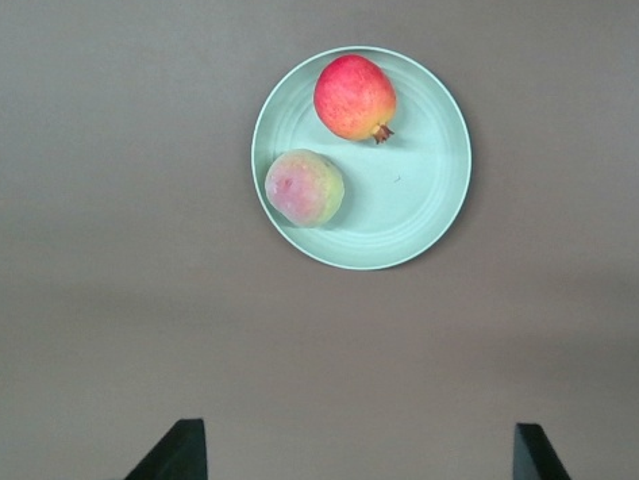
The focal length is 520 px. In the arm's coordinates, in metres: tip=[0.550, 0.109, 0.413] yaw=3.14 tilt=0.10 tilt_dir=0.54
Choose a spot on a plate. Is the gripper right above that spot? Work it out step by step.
Plate: at (405, 184)
Going straight down, the gripper lands at: (418, 236)
Offset right in the image ≈ -0.014 m
Offset up in the image ≈ 0.055 m
Image right, in the arm's axes = (cos(yaw), sin(yaw)) = (cos(3.14), sin(3.14)) = (-1.000, 0.002)
Image up, in the arm's axes = (-sin(yaw), cos(yaw)) = (-0.002, -1.000)
Move = offset right × image right + offset up × image up = -0.014 × (-1.000, 0.002) + 0.055 × (-0.002, -1.000) = (0.014, -0.055) m
Goal = tip + move = (0.550, 0.109) + (0.014, -0.055) = (0.564, 0.054) m
Distance to move = √(0.014² + (-0.055)²) = 0.057 m
Lined up (within 0.02 m)? 0.057 ≥ 0.02, so no
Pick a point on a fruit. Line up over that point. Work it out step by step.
Fruit: at (355, 96)
Going straight down, the gripper lands at: (418, 236)
Offset right in the image ≈ -0.053 m
Offset up in the image ≈ 0.138 m
Image right, in the arm's axes = (cos(yaw), sin(yaw)) = (cos(3.14), sin(3.14)) = (-1.000, 0.002)
Image up, in the arm's axes = (-sin(yaw), cos(yaw)) = (-0.002, -1.000)
Move = offset right × image right + offset up × image up = -0.053 × (-1.000, 0.002) + 0.138 × (-0.002, -1.000) = (0.053, -0.138) m
Goal = tip + move = (0.550, 0.109) + (0.053, -0.138) = (0.603, -0.029) m
Distance to move = √(0.053² + (-0.138)²) = 0.148 m
Lined up before the move (within 0.02 m)? 0.148 ≥ 0.02, so no
